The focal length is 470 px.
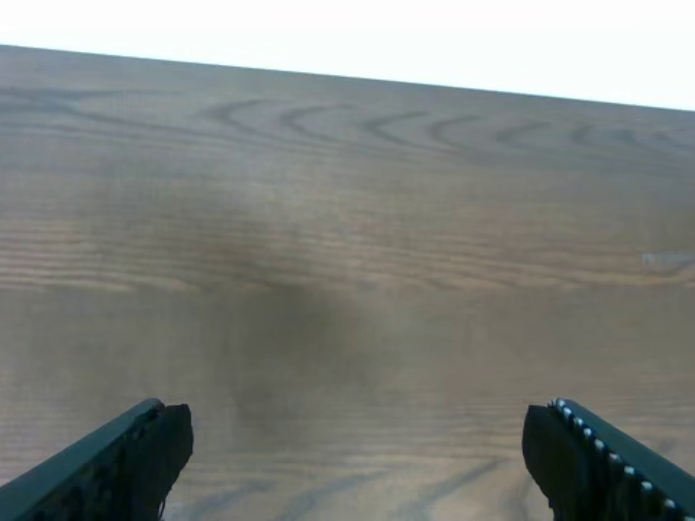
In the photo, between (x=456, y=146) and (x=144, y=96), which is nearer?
(x=144, y=96)

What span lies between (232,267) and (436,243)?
0.769ft

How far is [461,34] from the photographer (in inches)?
25.26

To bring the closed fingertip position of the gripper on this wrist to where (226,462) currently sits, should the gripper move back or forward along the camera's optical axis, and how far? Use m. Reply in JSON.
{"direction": "forward", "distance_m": 0.302}

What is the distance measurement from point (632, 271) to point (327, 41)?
1.640ft

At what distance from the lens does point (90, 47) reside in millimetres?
615

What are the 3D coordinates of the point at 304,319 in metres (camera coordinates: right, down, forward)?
(-0.043, 0.059, 0.476)

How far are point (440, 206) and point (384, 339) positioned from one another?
198 mm

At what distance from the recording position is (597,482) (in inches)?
2.93

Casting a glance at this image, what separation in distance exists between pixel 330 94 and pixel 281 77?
0.073 m

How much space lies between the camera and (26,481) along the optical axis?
0.063 metres

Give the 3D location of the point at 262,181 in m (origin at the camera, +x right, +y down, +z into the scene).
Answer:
(-0.099, -0.093, 0.558)

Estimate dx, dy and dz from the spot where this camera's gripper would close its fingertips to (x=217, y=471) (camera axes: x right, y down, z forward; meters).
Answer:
(-0.110, 0.142, 0.298)

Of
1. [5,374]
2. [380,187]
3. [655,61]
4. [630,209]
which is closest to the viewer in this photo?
[5,374]

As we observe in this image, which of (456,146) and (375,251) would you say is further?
(456,146)

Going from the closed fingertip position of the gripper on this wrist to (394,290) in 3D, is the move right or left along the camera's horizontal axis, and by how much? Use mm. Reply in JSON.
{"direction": "right", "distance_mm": 50}

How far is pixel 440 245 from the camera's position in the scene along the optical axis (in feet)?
1.817

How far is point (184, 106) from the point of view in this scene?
0.598 m

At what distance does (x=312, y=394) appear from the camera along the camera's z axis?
1.439 feet

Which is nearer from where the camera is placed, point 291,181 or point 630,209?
point 291,181

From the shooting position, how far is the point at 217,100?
2.016ft

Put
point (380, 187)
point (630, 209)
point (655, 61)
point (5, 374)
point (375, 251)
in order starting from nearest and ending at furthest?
point (5, 374) < point (375, 251) < point (380, 187) < point (630, 209) < point (655, 61)

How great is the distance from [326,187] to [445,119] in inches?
8.87

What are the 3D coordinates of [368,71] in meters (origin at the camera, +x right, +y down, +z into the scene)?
(0.031, -0.274, 0.682)

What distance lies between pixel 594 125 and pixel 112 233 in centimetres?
69.9

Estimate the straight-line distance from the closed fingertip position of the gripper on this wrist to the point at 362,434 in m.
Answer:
0.356

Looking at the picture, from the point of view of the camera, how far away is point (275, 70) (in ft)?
2.181
